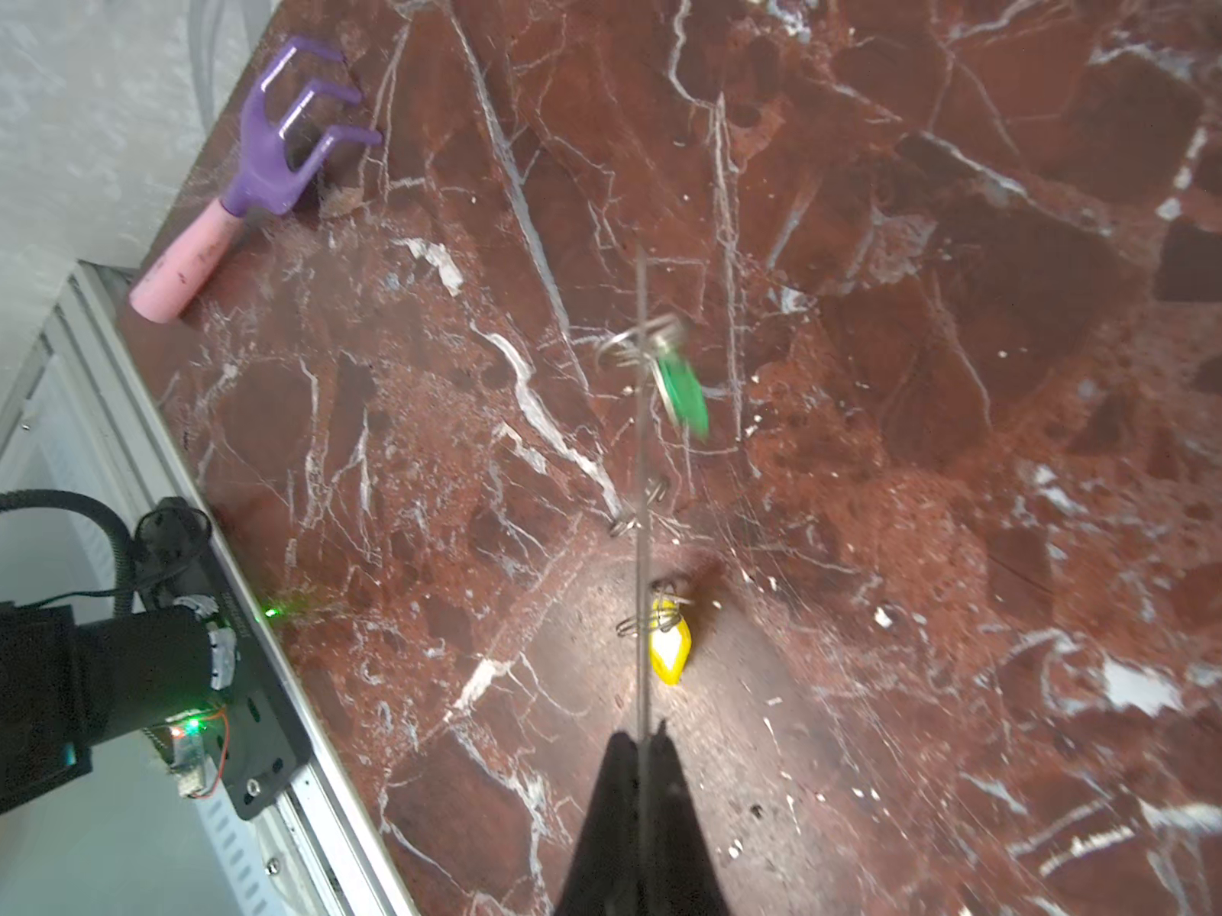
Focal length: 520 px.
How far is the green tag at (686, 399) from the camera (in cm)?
22.3
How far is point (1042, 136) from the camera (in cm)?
18.3
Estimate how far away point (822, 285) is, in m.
0.21
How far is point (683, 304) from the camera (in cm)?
23.2
